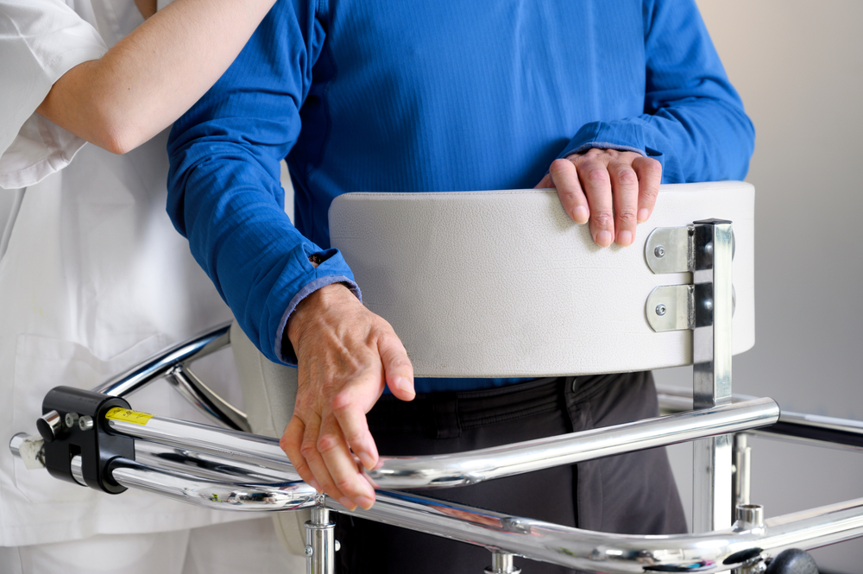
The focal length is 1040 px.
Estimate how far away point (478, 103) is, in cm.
95.9
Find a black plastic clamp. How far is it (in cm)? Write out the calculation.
Location: (82, 436)
Edges: (56, 387), (113, 494)
Apparent span = sqrt((113 - 56)^2 + (494 - 387)^2) = 121 px
True span ≈ 10.5 cm
Depth = focal length * true span / apparent span = 1040 * 10.5 / 121 = 90.2 cm
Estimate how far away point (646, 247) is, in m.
0.794
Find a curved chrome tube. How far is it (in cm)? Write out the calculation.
Location: (469, 461)
Edges: (112, 430), (775, 419)
Apparent span = sqrt((775 - 112)^2 + (430 - 419)^2) = 663 px
True span ≈ 47.9 cm
Depth = focal length * true span / apparent span = 1040 * 47.9 / 663 = 75.1 cm
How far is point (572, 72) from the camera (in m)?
1.005
